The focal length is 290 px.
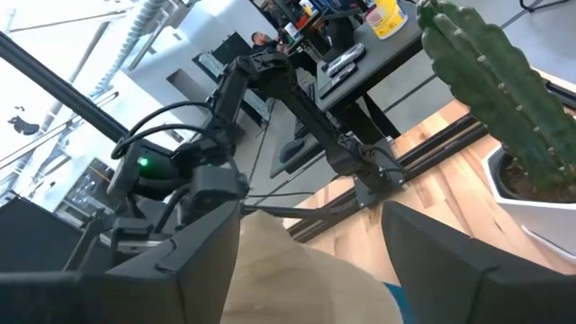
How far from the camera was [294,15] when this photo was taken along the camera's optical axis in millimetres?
3556

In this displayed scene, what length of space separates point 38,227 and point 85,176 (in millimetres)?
3160

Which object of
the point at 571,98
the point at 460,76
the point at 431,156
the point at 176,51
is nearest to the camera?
the point at 460,76

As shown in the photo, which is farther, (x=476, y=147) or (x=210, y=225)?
(x=476, y=147)

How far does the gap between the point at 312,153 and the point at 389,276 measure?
23.89 inches

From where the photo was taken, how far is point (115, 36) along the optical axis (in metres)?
4.52

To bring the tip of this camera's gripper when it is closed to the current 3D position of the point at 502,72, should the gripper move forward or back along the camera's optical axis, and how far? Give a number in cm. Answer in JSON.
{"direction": "forward", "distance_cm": 16.3}

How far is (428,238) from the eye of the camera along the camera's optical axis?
0.08 meters

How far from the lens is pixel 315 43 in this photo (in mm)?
3682

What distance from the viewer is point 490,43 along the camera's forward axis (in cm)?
26.8

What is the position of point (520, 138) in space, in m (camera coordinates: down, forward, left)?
(-0.027, 0.302, -0.246)

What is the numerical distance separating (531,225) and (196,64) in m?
5.89

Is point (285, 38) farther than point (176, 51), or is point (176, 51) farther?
point (176, 51)

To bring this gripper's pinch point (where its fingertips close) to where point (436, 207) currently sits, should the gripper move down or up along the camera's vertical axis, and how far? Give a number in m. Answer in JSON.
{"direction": "down", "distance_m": 0.069}

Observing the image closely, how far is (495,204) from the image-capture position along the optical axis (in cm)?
49.2

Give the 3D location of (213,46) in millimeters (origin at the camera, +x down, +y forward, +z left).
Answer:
(-2184, 5422, 1336)

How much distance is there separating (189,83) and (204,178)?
19.096 feet

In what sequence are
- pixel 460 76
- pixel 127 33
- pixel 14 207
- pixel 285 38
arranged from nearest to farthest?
pixel 460 76 → pixel 14 207 → pixel 285 38 → pixel 127 33

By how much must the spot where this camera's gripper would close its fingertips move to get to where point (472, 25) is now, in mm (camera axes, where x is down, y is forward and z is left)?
(-146, 158, -162)

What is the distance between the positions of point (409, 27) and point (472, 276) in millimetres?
1027

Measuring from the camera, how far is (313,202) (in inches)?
36.22

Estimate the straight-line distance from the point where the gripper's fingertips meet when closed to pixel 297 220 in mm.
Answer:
806

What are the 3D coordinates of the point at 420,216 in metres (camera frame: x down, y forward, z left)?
(0.016, 0.090, -0.042)

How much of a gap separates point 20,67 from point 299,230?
749mm

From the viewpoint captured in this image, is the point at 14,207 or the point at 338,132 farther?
the point at 14,207

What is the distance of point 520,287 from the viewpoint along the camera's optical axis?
0.173 ft

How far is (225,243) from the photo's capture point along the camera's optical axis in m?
0.09
